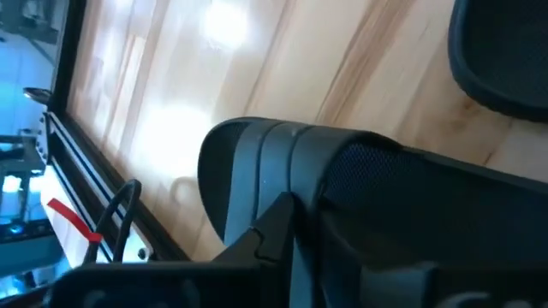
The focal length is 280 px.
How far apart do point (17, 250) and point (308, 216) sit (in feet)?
12.234

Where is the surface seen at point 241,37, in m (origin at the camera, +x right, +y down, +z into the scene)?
(-0.026, -0.087, 0.202)

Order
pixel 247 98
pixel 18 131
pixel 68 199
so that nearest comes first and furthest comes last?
pixel 247 98 → pixel 68 199 → pixel 18 131

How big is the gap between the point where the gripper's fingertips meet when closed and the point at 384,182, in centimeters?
4.7

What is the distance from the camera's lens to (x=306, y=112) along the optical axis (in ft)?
0.563

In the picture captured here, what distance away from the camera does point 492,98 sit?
0.099 meters

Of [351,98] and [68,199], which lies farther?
[68,199]

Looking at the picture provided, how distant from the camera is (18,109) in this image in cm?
290.9

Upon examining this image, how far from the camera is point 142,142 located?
0.932 feet

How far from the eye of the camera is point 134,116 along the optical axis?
0.960 ft

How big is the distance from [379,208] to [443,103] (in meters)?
0.058

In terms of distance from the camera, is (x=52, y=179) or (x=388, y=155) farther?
(x=52, y=179)

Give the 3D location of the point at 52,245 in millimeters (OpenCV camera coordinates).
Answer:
(-2345, 930, 2872)

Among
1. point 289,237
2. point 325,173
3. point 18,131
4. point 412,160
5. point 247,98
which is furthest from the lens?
point 18,131

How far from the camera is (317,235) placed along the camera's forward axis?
8.8 centimetres

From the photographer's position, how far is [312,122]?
169 mm

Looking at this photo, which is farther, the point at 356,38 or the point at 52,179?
the point at 52,179

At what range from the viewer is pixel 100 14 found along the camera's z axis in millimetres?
335

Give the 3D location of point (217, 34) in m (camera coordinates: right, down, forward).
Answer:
(-0.046, -0.096, 0.217)

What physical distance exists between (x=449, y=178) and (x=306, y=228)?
73mm

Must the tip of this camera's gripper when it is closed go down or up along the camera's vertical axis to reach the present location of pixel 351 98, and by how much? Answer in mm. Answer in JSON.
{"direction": "up", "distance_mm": 51}

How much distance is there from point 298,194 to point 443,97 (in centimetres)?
8.6

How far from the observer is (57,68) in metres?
0.405

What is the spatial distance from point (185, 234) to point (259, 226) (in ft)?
0.629

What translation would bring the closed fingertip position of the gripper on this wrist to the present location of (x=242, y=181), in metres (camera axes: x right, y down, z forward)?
(-0.026, -0.007, 0.021)

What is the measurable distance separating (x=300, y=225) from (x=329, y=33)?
118 millimetres

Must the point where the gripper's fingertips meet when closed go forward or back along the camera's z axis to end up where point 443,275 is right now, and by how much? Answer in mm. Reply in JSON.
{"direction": "back", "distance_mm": 75}
